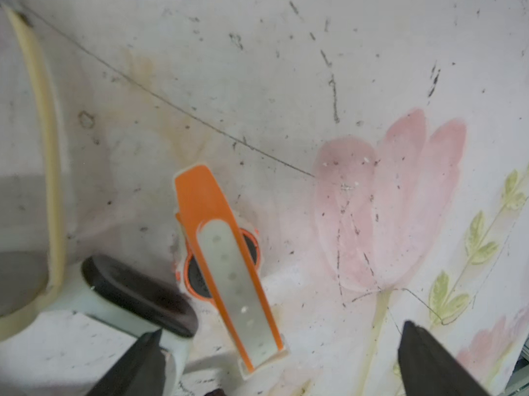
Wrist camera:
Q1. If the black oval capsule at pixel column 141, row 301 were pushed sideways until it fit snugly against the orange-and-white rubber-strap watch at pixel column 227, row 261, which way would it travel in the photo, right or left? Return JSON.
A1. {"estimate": "right"}

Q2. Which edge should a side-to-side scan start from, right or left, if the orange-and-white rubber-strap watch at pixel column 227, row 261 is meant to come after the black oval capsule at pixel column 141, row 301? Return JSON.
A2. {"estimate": "left"}

